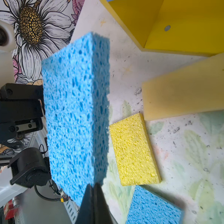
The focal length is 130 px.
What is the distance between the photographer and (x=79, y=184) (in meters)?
0.091

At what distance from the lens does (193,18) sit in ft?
0.763

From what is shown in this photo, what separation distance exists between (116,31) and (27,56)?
1.133 feet

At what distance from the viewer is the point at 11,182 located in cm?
24.1

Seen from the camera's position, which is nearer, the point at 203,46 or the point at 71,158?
the point at 71,158

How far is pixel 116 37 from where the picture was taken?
1.119ft

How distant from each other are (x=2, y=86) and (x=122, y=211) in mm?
302

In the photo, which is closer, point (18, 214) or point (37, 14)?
point (37, 14)

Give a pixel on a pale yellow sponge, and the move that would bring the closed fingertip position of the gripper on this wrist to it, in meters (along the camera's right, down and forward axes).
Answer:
[189, 87], offset (0.130, -0.089, 0.122)

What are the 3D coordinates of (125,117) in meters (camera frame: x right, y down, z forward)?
(0.027, 0.014, 0.290)

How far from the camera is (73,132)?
0.089 metres

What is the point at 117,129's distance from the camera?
0.914 ft

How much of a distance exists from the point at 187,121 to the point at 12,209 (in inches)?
32.96

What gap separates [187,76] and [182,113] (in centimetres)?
5.4

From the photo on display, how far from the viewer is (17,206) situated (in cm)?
55.5

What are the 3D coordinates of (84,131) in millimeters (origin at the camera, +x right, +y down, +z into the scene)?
(-19, 12, 81)

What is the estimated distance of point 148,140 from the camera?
0.806ft

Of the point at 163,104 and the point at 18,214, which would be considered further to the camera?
the point at 18,214
